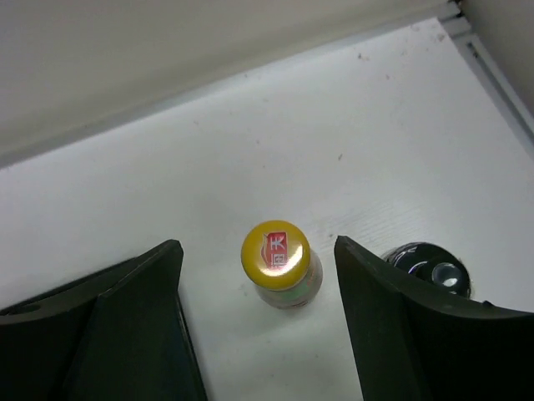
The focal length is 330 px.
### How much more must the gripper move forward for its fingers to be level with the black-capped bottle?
15mm.

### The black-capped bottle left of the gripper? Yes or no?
No.

